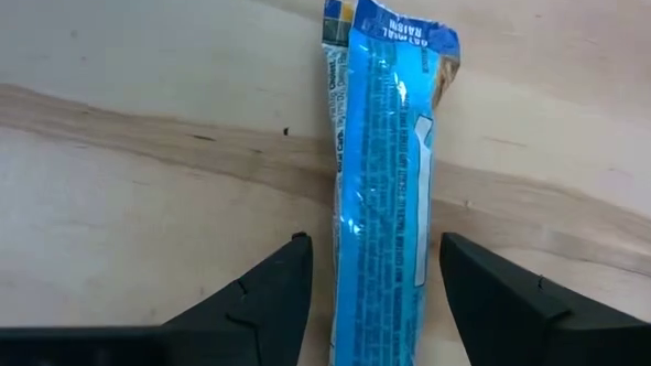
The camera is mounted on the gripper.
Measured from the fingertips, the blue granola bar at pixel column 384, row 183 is 2.6 cm away.
